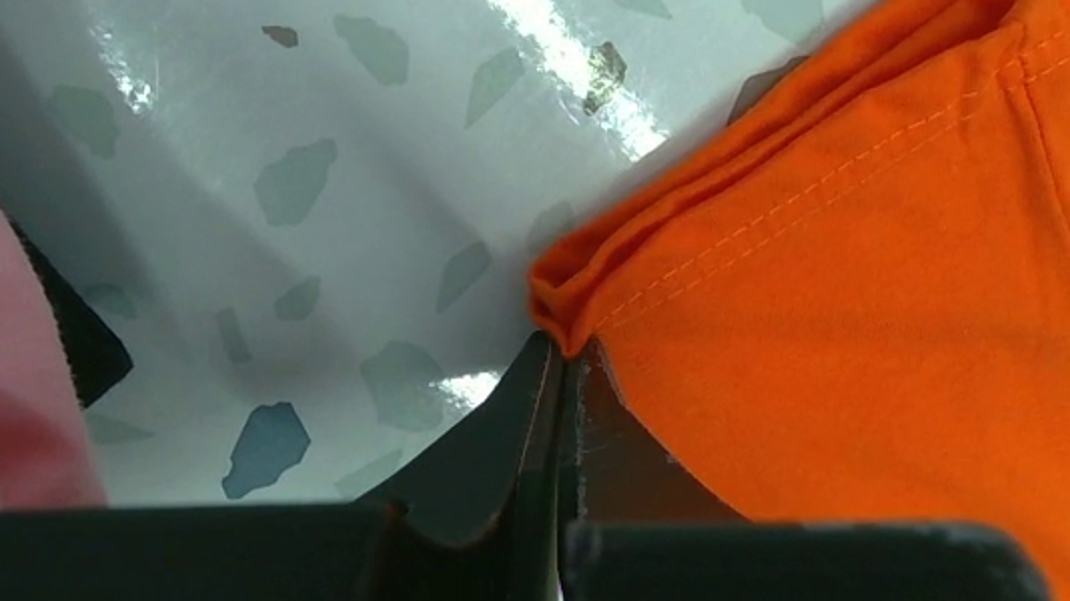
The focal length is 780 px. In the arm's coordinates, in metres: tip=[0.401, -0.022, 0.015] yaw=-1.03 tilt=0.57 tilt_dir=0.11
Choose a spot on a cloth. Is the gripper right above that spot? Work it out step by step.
Cloth: pixel (932, 289)
Spot straight below the gripper: (564, 347)
Offset right in the picture ≈ 0.079 m
Offset up in the picture ≈ 0.006 m
Picture right, in the arm's axes = (cos(yaw), sin(yaw)) = (cos(-1.03), sin(-1.03)) = (0.515, -0.857)
Picture up, in the arm's axes = (-sin(yaw), cos(yaw)) = (0.857, 0.515)
Move = offset right × picture right + offset up × picture up = 0.079 × (0.515, -0.857) + 0.006 × (0.857, 0.515) = (0.046, -0.065) m
Goal = tip + move = (0.401, -0.022) + (0.046, -0.065) = (0.447, -0.087) m
Length of the move = √(0.046² + (-0.065)²) = 0.080 m
Lined up (within 0.02 m)? 0.080 ≥ 0.02, so no
